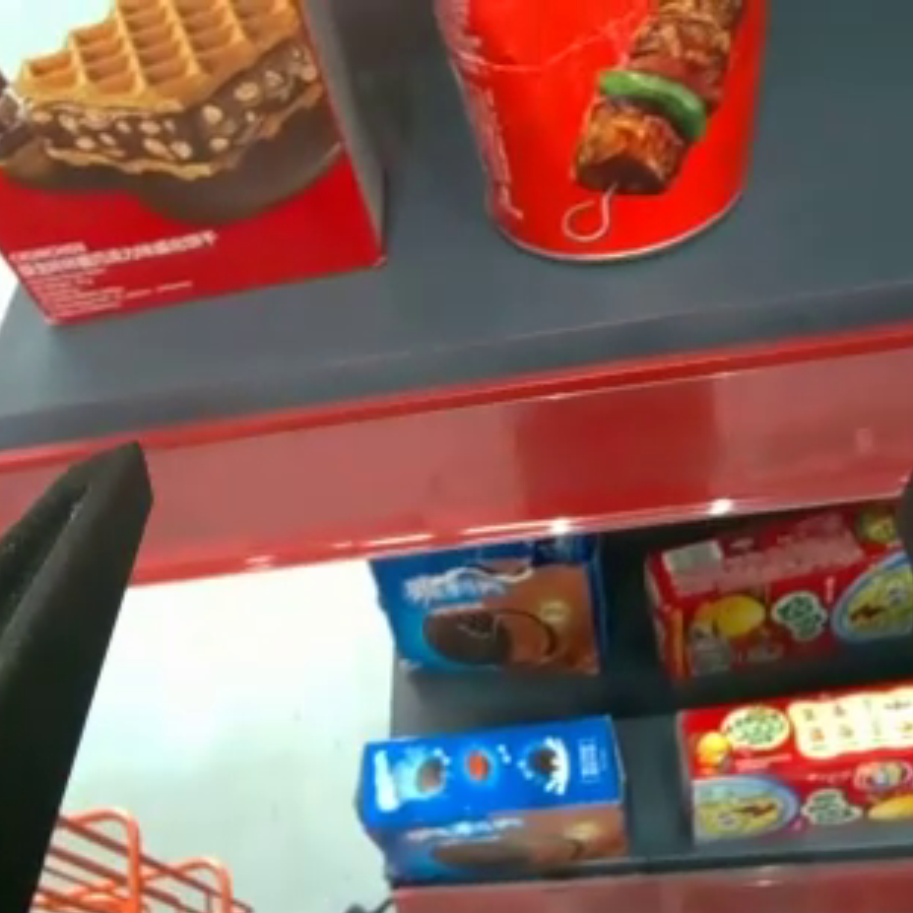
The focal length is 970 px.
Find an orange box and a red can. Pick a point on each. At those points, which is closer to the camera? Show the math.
Orange box: at (855, 754), depth ≈ 48.0 cm
Red can: at (607, 84), depth ≈ 20.3 cm
Depths: 20.3 < 48.0
Closer: red can
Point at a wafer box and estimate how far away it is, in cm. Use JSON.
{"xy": [134, 128], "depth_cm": 22.1}
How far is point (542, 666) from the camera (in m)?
0.62
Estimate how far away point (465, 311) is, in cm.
23.6
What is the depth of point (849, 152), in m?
0.24
